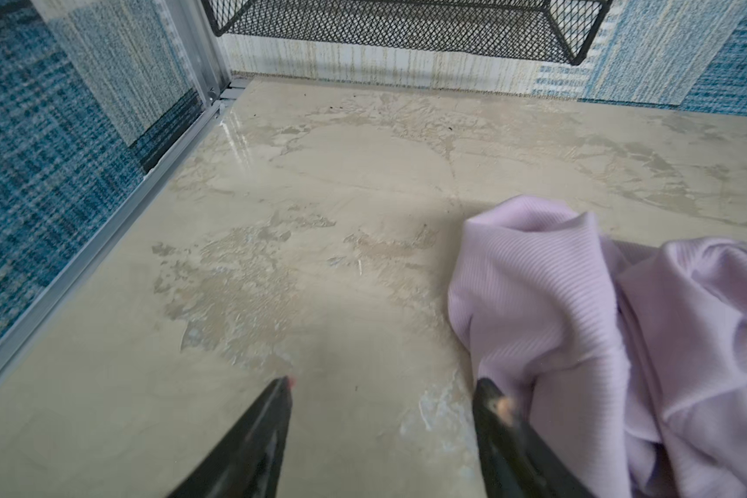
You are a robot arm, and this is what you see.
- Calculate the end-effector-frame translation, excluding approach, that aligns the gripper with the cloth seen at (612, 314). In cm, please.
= 8.7 to the right / 1.2 up
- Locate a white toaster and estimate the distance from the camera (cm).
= not in frame
